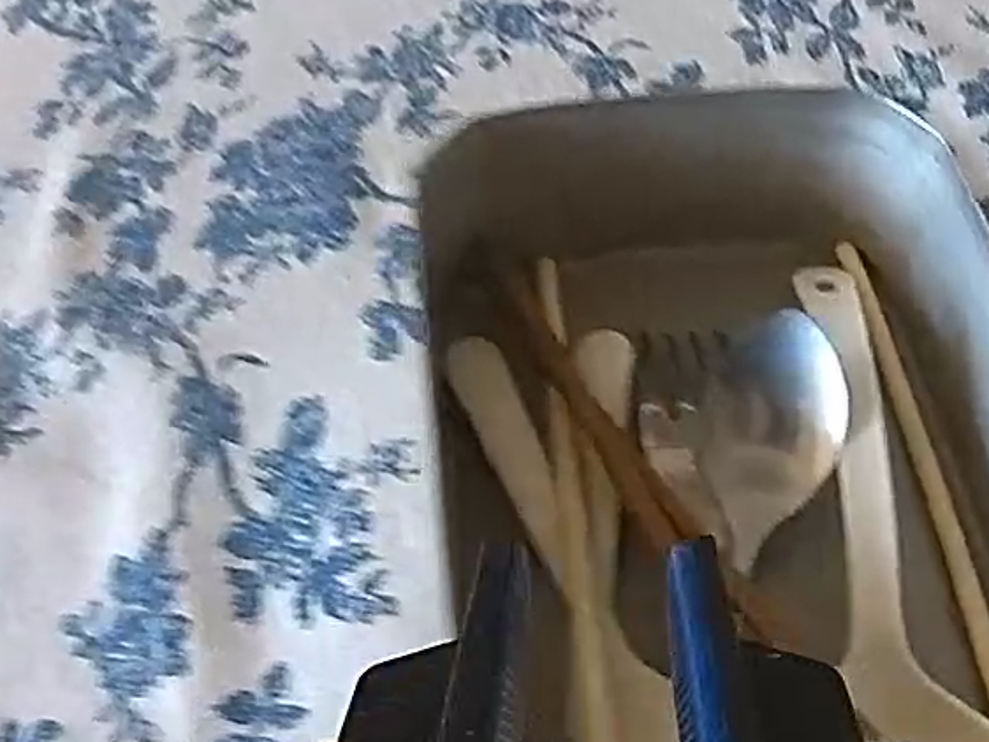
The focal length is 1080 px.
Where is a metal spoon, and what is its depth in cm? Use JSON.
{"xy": [775, 403], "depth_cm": 22.0}
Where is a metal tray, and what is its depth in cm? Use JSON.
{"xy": [676, 211], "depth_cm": 27.3}
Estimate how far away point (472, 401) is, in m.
0.24
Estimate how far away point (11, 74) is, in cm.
33.6
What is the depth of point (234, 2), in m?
0.36
